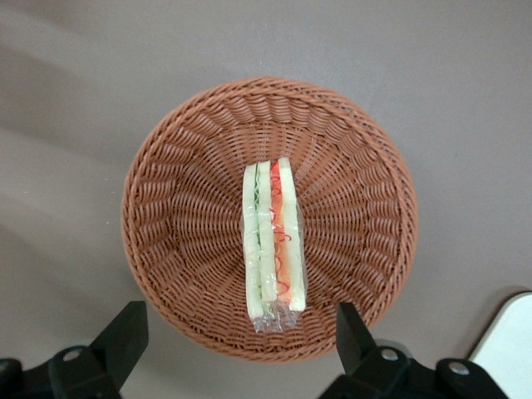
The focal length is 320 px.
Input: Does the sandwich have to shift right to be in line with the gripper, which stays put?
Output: no
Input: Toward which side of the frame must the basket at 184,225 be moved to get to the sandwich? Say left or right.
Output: right
